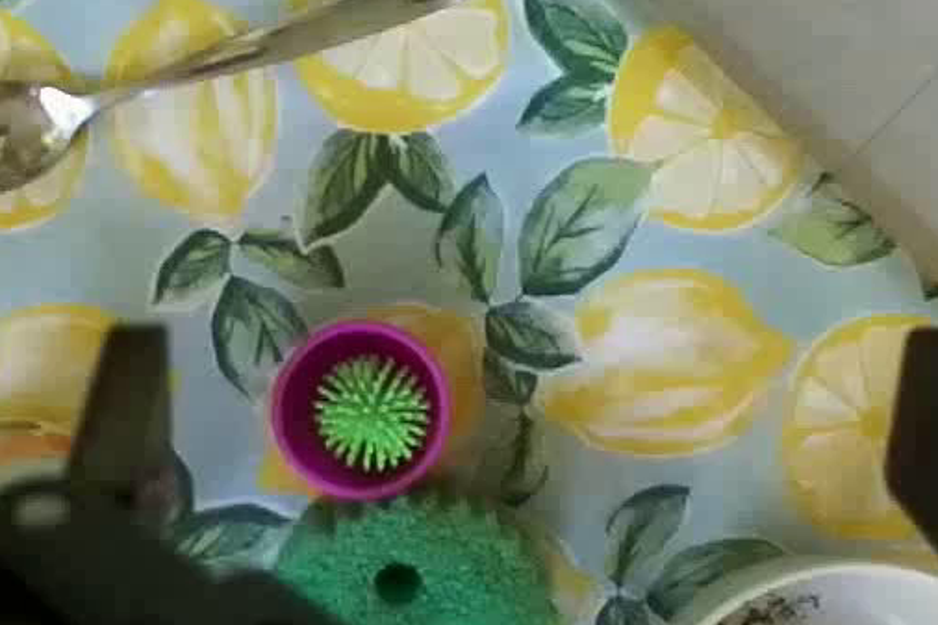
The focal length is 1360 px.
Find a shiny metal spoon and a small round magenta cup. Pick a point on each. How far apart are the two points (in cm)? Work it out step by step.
Shiny metal spoon: pixel (212, 60), depth ≈ 47.8 cm
Small round magenta cup: pixel (293, 412), depth ≈ 46.2 cm
Offset across the image ≈ 12.5 cm
Depth offset = 47.8 − 46.2 = 1.6 cm
Straight-line distance = √(offset across the image² + depth offset²) = √(12.5² + 1.6²) = 12.6 cm
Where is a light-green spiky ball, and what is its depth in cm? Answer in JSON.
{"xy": [373, 412], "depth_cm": 46.0}
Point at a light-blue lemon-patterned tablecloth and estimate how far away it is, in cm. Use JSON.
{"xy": [93, 260], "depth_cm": 48.7}
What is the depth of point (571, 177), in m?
0.486
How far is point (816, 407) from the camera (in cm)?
49.1
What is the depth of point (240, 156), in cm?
48.5
